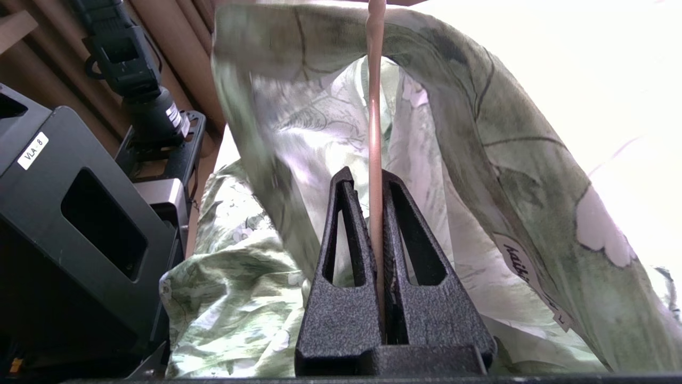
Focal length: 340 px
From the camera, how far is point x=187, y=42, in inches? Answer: 51.4 inches
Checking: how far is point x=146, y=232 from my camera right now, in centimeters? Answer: 44.5 centimeters
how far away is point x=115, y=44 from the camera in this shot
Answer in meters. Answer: 0.539 meters
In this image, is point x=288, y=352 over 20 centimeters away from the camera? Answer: Yes
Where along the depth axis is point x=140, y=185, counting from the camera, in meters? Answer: 0.566 meters
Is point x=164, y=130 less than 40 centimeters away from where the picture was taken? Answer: No
